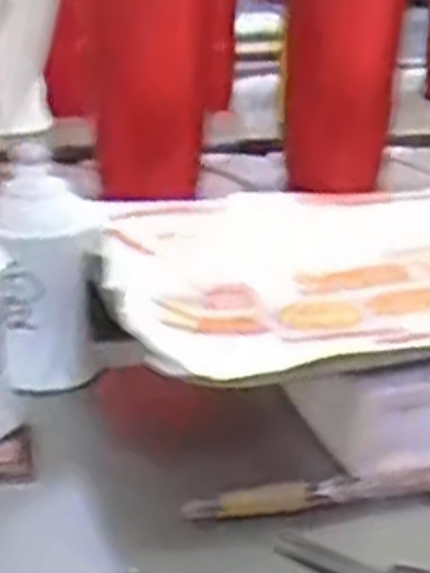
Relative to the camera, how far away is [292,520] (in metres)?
0.424

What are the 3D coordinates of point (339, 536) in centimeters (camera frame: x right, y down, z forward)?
(5.0, 9.9, 41.0)

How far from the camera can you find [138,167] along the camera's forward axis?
28.32 inches

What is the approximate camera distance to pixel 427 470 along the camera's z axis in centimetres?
45.5

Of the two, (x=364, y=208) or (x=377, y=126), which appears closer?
(x=364, y=208)

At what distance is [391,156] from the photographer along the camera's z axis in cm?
85.4

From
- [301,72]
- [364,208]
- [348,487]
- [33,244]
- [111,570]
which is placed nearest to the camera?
[111,570]

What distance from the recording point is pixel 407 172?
0.852 m

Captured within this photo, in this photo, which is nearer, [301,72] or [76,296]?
[76,296]

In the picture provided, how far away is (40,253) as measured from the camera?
0.521m

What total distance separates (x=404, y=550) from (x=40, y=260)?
229mm

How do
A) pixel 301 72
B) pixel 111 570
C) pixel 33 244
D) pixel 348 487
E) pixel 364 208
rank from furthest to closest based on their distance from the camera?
pixel 301 72, pixel 364 208, pixel 33 244, pixel 348 487, pixel 111 570

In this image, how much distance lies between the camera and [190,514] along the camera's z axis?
43.4cm

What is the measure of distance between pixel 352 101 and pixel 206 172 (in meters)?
0.118

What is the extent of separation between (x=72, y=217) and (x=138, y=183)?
0.193 metres

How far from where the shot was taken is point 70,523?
42.6 cm

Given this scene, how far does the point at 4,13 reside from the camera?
45.5 cm

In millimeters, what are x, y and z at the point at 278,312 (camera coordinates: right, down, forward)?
(31, 13, 516)

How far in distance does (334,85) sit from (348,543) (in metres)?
0.453

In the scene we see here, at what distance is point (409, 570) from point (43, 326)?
0.230 metres

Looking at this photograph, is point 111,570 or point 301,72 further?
point 301,72

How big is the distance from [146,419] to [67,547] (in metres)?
0.151

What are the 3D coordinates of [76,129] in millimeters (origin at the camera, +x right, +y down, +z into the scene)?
(-110, -122, 851)
